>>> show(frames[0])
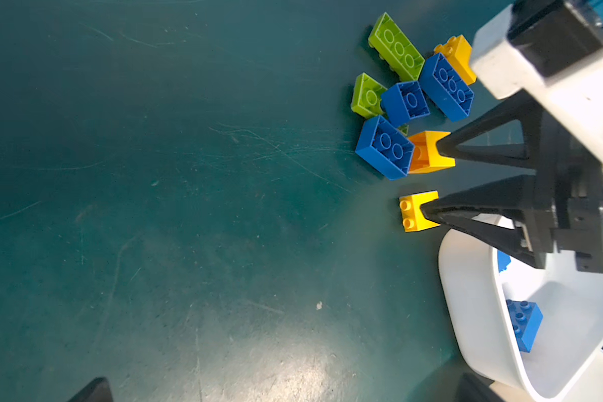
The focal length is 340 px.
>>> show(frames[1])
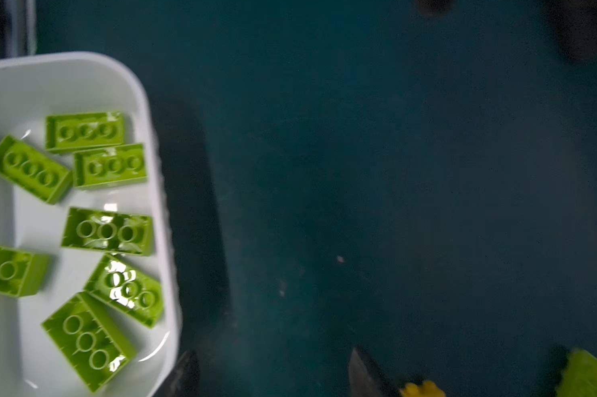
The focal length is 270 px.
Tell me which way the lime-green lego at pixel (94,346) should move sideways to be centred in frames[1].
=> Right.
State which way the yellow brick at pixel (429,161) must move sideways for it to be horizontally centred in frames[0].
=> Left.
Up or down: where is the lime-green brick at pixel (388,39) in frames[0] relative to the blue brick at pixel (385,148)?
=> Up.
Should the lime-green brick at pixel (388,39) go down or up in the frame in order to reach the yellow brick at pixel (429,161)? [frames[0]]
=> Down.
